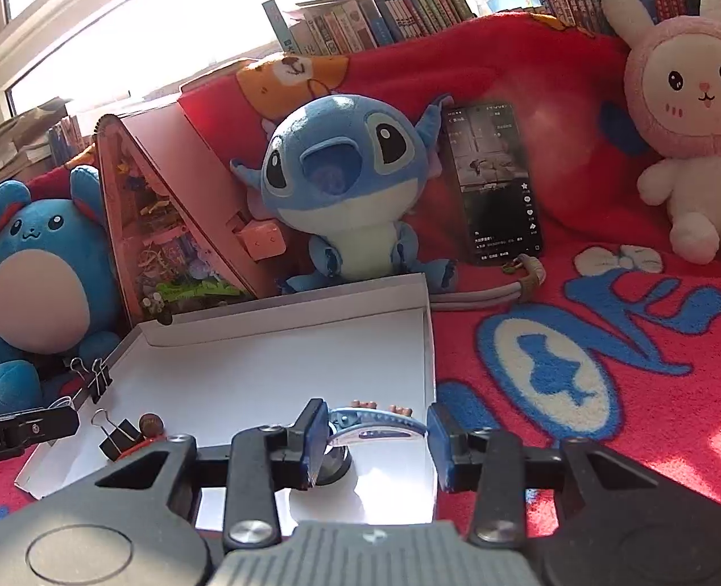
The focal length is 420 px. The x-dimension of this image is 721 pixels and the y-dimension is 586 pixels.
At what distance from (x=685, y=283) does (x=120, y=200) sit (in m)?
0.51

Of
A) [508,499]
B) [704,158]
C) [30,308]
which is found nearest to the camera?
[508,499]

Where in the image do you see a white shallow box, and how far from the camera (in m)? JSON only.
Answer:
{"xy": [280, 326], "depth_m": 0.376}

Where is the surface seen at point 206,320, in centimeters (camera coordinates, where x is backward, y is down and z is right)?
(-38.6, 2.5, -14.7)

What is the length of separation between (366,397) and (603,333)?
173 mm

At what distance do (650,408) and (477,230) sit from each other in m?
0.25

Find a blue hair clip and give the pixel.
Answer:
[375, 426]

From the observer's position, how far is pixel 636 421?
0.642ft

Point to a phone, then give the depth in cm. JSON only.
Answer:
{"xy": [495, 178], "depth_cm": 39.3}

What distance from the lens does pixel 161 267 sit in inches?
15.83

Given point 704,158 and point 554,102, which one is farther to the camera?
point 554,102

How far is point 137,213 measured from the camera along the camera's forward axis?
377 mm

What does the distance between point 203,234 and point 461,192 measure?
246 mm

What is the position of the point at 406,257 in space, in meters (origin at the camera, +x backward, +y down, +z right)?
(-0.363, -0.031, 0.040)

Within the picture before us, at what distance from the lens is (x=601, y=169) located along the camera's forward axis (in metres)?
0.38

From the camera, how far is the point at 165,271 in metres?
0.40

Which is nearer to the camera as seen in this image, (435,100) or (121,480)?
(121,480)

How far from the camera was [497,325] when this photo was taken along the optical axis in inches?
12.10

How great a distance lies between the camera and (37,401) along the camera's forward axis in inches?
13.53

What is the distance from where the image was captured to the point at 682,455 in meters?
0.17
